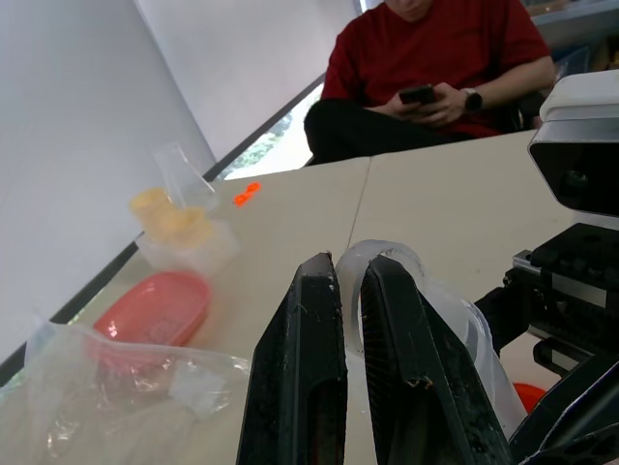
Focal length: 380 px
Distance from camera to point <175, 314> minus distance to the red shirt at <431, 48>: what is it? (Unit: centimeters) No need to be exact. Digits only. -54
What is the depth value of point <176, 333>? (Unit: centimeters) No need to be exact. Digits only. 42
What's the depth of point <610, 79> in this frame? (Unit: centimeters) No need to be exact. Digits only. 12
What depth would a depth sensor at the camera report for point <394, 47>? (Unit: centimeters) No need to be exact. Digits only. 102
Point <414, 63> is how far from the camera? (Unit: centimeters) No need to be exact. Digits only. 101
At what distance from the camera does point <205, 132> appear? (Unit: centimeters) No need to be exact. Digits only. 100
